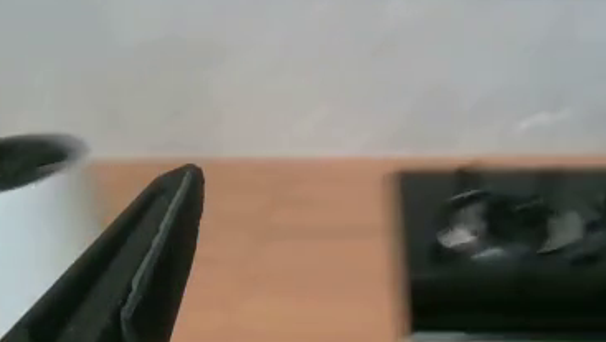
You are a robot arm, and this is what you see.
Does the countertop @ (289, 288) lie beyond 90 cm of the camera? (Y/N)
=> N
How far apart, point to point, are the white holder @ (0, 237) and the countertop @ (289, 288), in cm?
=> 28.3 cm
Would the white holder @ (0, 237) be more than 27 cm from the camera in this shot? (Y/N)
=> Y
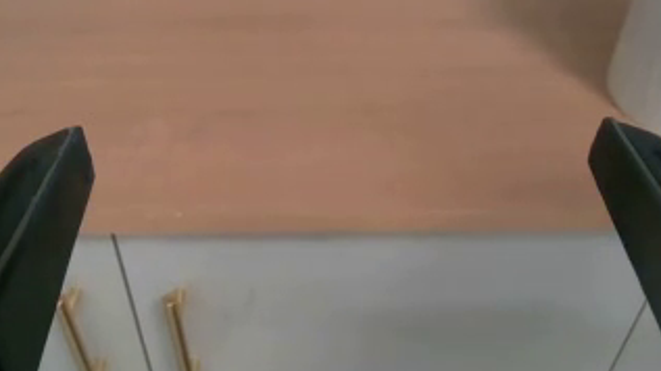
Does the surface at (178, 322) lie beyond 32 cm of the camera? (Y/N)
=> Y
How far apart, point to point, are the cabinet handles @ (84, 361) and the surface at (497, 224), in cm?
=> 32.4 cm
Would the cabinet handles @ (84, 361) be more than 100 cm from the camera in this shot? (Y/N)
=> N
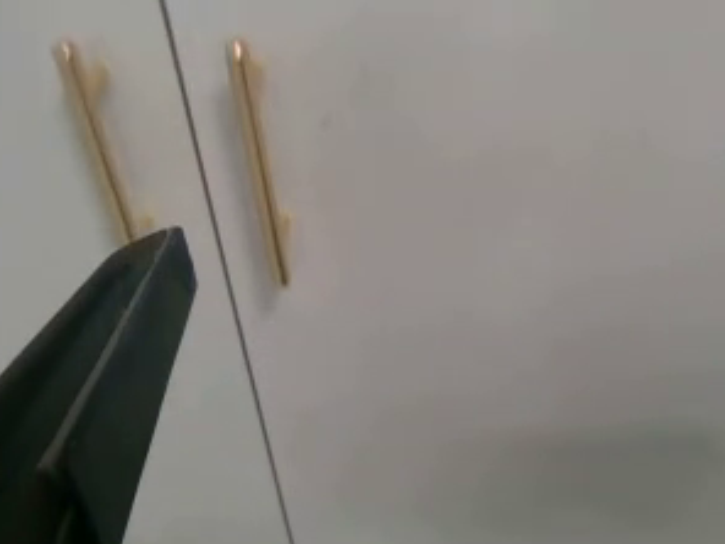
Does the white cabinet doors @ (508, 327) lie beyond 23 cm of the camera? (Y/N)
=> Y
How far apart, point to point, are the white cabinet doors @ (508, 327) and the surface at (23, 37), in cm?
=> 30.6 cm
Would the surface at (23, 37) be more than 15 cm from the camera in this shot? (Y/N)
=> Y
